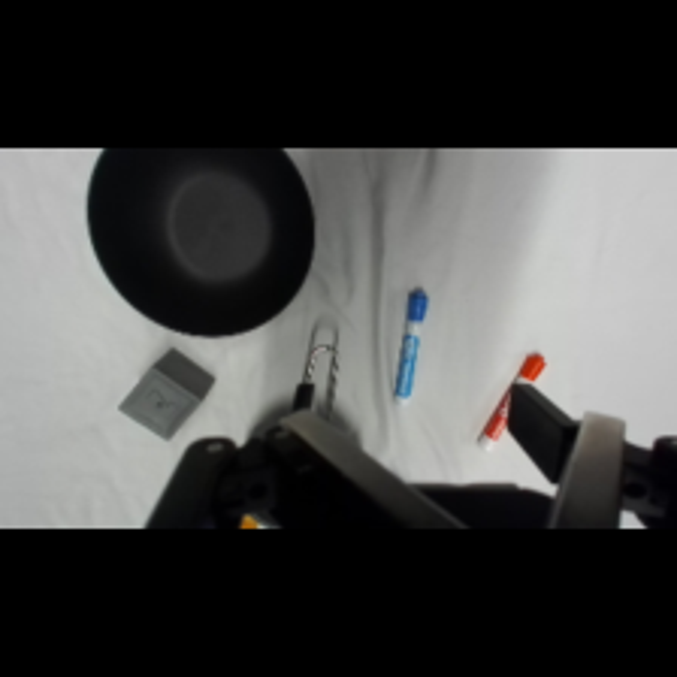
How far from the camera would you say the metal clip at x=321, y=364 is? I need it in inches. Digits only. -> 15.7
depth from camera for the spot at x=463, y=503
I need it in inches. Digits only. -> 3.2
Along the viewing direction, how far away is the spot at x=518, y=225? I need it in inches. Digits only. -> 14.7
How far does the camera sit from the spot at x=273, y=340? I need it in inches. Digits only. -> 15.2
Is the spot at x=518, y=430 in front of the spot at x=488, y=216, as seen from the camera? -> yes
